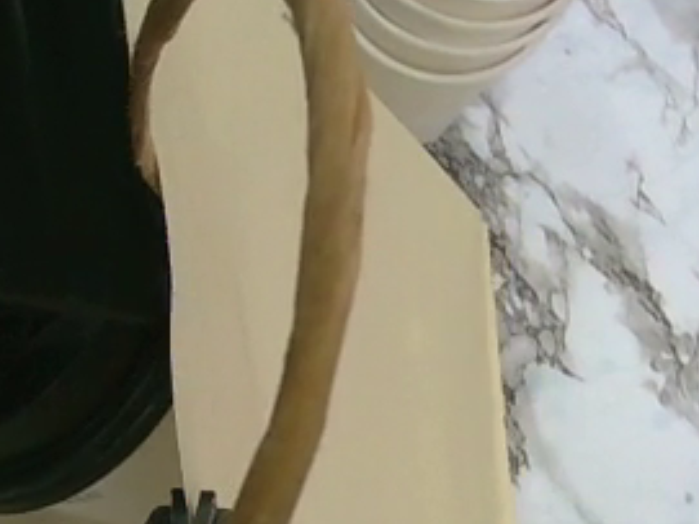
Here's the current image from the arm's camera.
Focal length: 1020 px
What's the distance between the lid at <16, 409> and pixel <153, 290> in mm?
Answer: 36
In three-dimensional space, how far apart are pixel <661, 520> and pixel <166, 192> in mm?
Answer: 359
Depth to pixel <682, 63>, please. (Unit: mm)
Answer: 538
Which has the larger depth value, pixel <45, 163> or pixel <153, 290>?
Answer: pixel <153, 290>
